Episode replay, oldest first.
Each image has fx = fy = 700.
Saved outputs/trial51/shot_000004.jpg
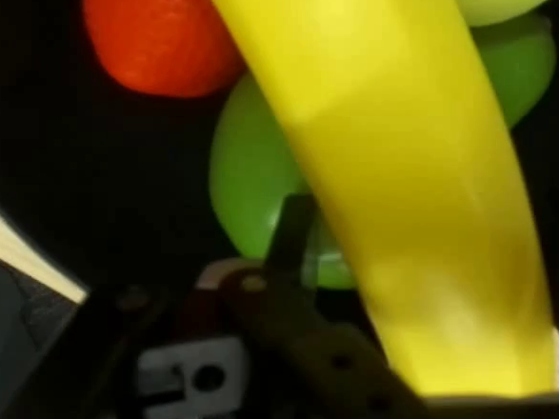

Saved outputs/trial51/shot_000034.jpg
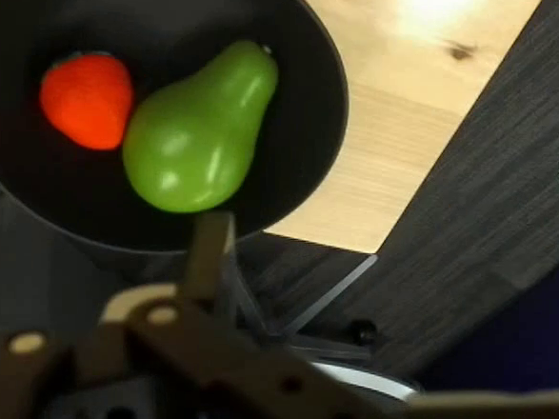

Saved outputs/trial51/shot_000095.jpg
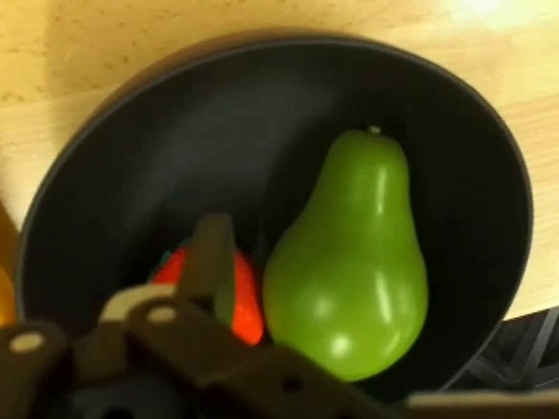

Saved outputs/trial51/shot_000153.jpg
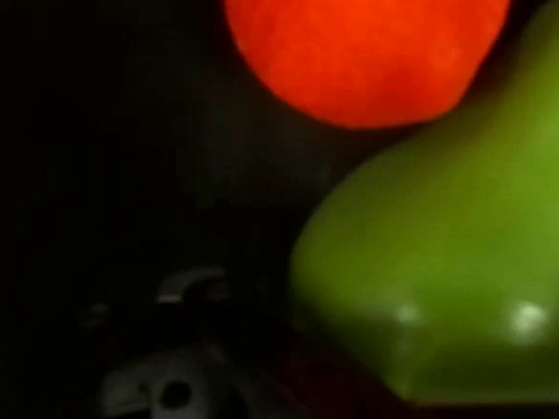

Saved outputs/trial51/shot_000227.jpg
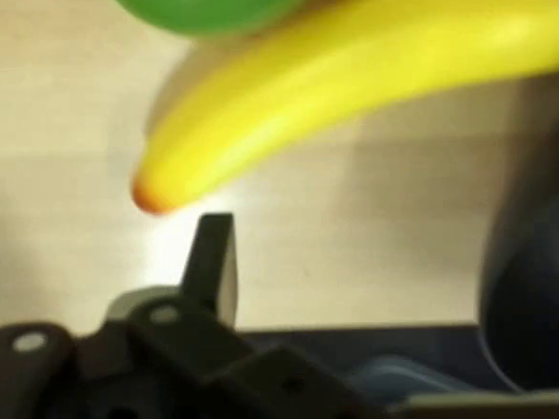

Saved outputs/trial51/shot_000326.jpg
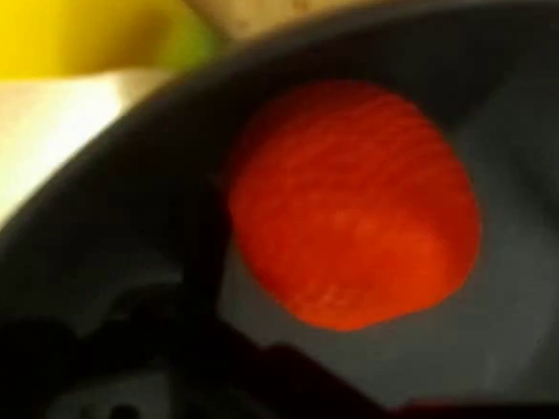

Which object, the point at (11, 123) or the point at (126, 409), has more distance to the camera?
point at (11, 123)

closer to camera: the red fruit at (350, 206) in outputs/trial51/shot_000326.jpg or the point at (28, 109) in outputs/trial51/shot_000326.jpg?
red fruit at (350, 206) in outputs/trial51/shot_000326.jpg

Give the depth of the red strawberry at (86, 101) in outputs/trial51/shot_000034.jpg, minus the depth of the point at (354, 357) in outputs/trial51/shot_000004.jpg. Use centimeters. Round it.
28

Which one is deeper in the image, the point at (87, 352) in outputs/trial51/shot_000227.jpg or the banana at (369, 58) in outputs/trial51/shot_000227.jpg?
banana at (369, 58) in outputs/trial51/shot_000227.jpg

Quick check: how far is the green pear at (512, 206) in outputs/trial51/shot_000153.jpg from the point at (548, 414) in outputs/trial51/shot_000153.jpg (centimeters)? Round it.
4

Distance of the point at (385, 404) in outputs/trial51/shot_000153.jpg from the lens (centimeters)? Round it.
8

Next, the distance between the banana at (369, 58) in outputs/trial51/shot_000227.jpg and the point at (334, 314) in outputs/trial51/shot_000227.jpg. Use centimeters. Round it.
17

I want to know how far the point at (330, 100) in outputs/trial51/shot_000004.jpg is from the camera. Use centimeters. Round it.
13

